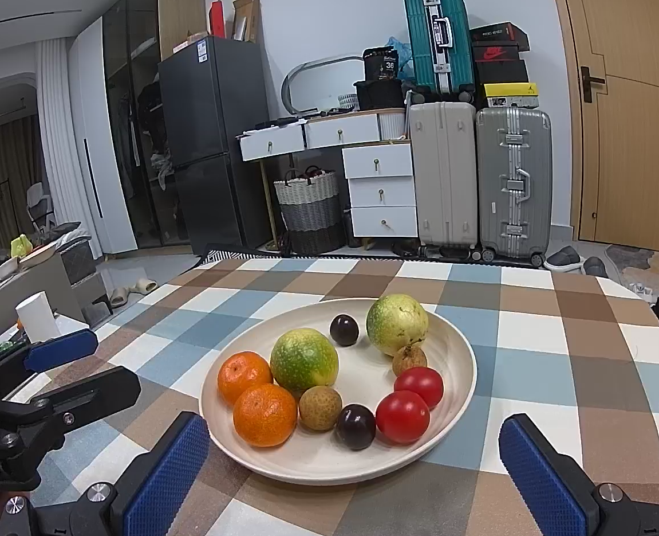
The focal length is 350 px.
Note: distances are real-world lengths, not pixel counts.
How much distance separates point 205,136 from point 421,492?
2.209 m

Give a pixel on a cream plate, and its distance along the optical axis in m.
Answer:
[452, 342], 0.252 m

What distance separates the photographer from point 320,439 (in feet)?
0.666

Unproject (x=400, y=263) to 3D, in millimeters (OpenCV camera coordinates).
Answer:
(96, -7, 473)

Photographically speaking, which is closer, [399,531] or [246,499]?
[399,531]

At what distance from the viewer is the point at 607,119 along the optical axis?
1.392 meters

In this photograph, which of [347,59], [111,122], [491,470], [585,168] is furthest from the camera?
[111,122]

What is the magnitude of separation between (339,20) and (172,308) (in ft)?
6.966

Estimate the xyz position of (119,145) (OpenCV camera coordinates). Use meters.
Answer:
(-1.754, -1.090, 2.451)

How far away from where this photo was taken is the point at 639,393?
0.175 meters

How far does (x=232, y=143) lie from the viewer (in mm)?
1983

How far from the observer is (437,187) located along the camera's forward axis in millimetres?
1577

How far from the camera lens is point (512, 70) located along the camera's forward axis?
130.8cm

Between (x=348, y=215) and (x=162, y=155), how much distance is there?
4.904 ft

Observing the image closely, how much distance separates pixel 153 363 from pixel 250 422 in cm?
19.6

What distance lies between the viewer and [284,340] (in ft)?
0.773

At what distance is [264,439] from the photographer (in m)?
0.189

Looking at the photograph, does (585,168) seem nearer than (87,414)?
No
